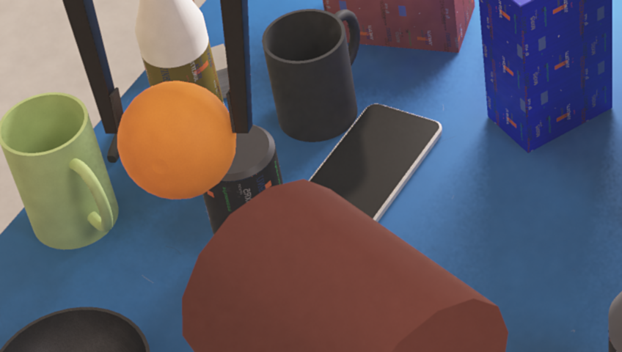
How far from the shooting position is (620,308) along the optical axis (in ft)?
3.445

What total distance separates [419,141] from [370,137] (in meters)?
0.044

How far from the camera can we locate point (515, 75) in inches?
51.36

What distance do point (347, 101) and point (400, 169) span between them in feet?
0.282

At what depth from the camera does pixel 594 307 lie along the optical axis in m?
1.224

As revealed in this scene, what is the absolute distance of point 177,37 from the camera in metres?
1.306

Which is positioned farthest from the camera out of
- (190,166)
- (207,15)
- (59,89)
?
(59,89)

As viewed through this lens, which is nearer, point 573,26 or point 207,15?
point 573,26

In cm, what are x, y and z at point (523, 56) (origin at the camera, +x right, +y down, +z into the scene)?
(17.5, -9.9, 127.6)

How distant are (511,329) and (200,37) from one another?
363mm

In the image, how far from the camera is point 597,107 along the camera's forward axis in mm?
1368

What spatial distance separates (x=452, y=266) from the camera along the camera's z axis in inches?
50.19

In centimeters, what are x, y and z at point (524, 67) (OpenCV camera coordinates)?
(17.7, -9.0, 128.5)

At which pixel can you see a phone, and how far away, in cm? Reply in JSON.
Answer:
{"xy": [377, 158], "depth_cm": 136.5}

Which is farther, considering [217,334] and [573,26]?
[573,26]

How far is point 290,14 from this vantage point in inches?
54.56

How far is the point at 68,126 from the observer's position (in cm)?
134.6

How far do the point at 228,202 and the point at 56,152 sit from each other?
155mm
